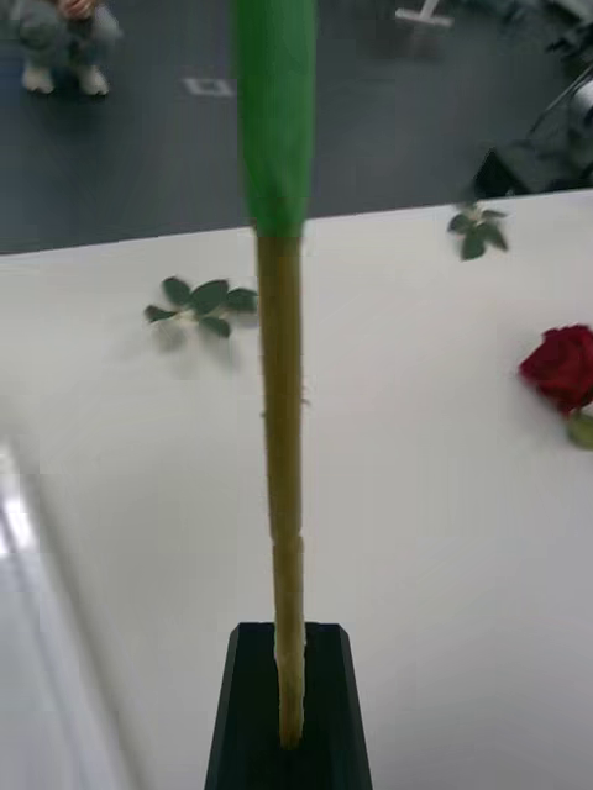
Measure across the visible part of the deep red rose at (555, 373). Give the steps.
Physical size ~ 8.7 cm
Endpoints: (555, 328), (555, 407)
Size in pixels = 407 - 328 = 79 px
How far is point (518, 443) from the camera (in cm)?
48.3
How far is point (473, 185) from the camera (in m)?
2.511
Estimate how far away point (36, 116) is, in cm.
185.9
